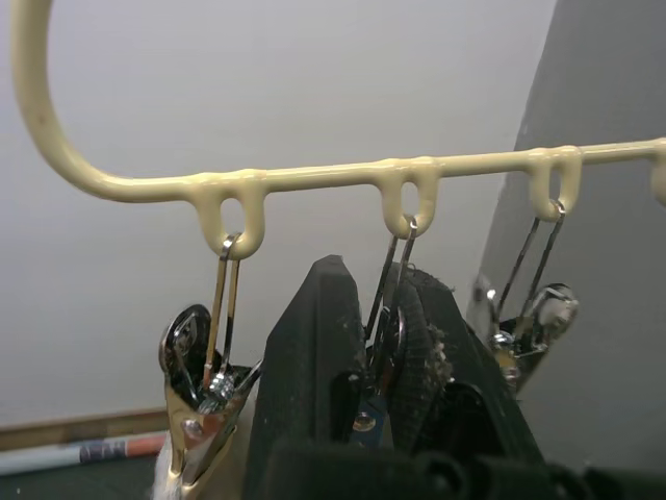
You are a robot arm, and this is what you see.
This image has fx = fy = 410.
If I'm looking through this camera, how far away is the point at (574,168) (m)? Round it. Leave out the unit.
0.13

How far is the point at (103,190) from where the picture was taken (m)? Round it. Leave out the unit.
0.10

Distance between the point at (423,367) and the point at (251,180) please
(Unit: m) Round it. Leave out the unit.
0.06

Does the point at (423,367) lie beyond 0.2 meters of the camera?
No

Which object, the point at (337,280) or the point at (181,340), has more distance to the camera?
point at (181,340)

